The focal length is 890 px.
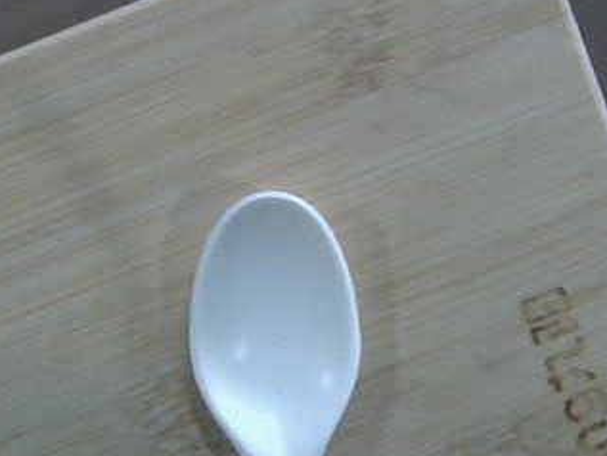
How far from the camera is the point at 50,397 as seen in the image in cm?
18.6

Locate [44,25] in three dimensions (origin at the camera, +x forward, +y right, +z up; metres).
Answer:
(0.189, -0.057, 0.044)

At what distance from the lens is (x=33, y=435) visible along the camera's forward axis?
0.613 ft

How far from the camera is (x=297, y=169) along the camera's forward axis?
0.603 feet

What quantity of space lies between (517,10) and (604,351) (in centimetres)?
7.3

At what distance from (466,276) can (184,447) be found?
69 mm

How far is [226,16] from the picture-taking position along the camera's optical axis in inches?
7.01

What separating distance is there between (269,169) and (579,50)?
68 millimetres

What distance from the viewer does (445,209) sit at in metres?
0.187

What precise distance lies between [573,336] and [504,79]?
5.6cm

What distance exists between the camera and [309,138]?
7.20 inches

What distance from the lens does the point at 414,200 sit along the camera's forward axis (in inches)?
7.34

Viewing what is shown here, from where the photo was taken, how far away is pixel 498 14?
0.183 metres

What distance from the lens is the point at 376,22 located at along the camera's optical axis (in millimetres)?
181

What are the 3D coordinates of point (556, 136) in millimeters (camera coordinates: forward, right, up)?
(187, 52, 19)

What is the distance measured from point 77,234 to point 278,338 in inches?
1.83

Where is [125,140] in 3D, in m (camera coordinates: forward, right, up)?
(0.180, -0.037, 0.018)

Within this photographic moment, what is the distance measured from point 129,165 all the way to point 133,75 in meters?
0.018
